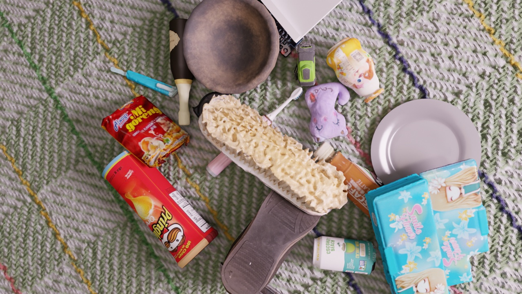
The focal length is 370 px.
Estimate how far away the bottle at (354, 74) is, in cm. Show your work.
Opposite edges: (336, 43), (376, 97)
Actual size across the view ≈ 11.2 cm
Apparent size = √((376 − 336)² + (97 − 43)²) = 67 px
Depth = focal length × actual size ÷ apparent size = 370 × 11.2 ÷ 67 = 61.9 cm
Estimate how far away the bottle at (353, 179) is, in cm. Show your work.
Opposite edges: (313, 154), (367, 206)
Actual size across the view ≈ 12.7 cm
Apparent size = √((367 − 313)² + (206 − 154)²) = 75 px
Depth = focal length × actual size ÷ apparent size = 370 × 12.7 ÷ 75 = 62.7 cm
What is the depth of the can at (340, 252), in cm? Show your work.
Opposite edges: (313, 251), (376, 259)
Actual size across the view ≈ 10.8 cm
Apparent size = √((376 − 313)² + (259 − 251)²) = 64 px
Depth = focal length × actual size ÷ apparent size = 370 × 10.8 ÷ 64 = 62.4 cm
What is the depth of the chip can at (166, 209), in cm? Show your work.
Opposite edges: (114, 158), (201, 251)
Actual size across the view ≈ 22.4 cm
Apparent size = √((201 − 114)² + (251 − 158)²) = 127 px
Depth = focal length × actual size ÷ apparent size = 370 × 22.4 ÷ 127 = 65.3 cm
